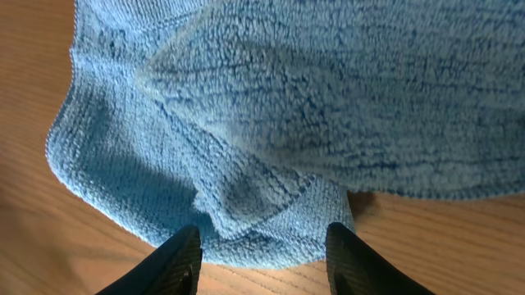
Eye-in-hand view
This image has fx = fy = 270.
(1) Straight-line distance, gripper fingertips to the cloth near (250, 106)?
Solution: roughly 54 mm
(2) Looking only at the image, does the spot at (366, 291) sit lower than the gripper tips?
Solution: yes
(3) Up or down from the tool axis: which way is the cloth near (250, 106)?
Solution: up
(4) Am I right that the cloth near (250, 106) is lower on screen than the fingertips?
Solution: no
